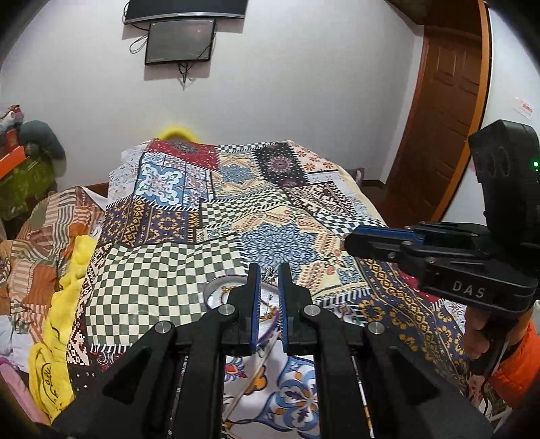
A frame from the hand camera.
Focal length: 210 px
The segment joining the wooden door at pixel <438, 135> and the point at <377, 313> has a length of 1913 millimeters.
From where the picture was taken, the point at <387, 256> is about 120 millimeters away.
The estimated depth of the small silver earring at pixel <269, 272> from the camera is 299 millimeters.
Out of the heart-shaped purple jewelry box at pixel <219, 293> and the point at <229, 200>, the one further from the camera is the point at <229, 200>.
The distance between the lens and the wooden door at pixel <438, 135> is 1281 millimeters.
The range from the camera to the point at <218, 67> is 1004 millimeters.
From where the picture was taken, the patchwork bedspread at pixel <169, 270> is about 281 millimeters away.
